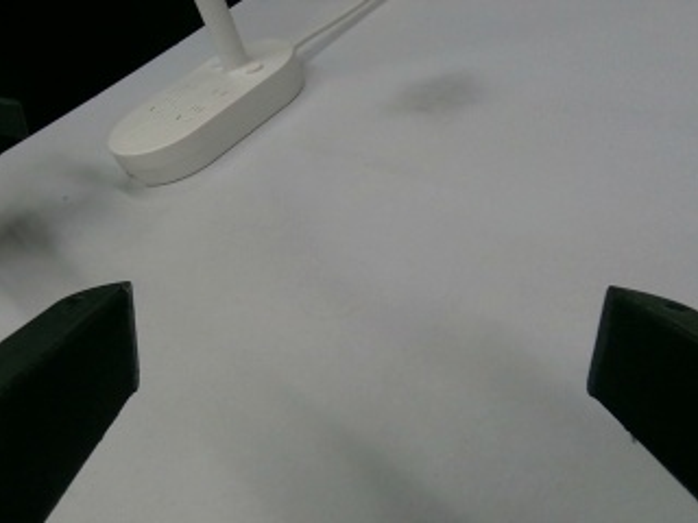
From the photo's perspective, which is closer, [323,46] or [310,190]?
[310,190]

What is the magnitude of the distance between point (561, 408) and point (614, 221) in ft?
0.319

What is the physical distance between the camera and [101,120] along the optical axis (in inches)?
19.01

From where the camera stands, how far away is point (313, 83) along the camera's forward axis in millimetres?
409

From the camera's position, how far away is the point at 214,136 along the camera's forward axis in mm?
352

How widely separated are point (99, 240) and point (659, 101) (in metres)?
0.361

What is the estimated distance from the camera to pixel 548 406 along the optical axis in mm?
174

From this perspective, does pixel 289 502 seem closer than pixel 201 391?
Yes

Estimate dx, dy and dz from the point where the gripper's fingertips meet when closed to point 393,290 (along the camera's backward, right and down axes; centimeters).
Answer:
(-11.6, 2.1, 0.8)

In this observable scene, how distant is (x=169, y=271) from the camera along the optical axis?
0.928 ft

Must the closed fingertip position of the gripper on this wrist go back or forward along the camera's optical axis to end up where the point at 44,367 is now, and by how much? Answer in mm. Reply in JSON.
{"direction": "back", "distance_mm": 49}

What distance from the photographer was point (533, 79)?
0.320 metres

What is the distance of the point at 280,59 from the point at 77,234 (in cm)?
21.1

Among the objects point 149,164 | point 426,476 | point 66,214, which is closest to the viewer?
point 426,476

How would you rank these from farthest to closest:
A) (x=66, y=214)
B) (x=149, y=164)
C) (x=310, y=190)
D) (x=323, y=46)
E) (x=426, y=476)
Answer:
(x=323, y=46), (x=66, y=214), (x=149, y=164), (x=310, y=190), (x=426, y=476)

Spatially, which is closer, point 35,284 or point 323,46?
point 35,284

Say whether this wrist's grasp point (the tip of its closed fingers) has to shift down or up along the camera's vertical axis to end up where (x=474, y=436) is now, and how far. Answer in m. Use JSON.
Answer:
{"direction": "down", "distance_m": 0.056}

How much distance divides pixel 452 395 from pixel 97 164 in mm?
380

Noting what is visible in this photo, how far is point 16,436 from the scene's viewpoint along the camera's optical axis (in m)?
0.058

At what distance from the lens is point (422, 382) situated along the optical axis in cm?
19.2

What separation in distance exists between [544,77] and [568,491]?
10.21 inches

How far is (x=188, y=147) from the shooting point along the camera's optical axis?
34.1cm

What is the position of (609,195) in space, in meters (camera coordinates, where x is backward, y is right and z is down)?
(-0.234, 0.123, -0.032)

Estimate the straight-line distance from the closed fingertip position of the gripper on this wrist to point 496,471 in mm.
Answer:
96

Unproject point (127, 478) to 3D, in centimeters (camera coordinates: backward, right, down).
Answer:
(-19.5, -9.5, 9.3)

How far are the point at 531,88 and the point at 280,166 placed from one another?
172mm

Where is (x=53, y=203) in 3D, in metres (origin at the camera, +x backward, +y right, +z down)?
(-0.385, -0.252, -0.049)
